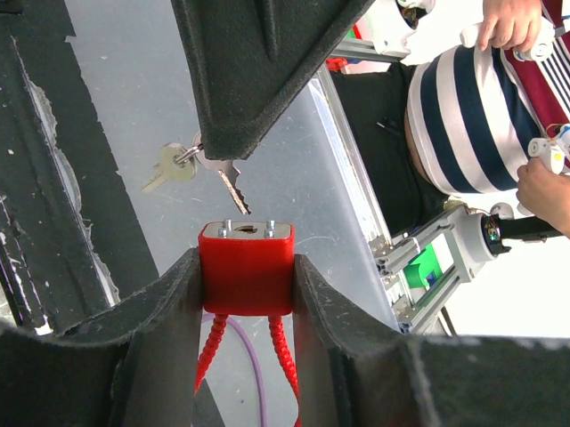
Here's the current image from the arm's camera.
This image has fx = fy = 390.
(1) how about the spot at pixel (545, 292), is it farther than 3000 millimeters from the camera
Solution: No
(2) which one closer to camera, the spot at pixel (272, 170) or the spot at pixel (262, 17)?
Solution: spot at pixel (262, 17)
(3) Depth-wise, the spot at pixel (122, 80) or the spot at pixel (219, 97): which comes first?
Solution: spot at pixel (219, 97)
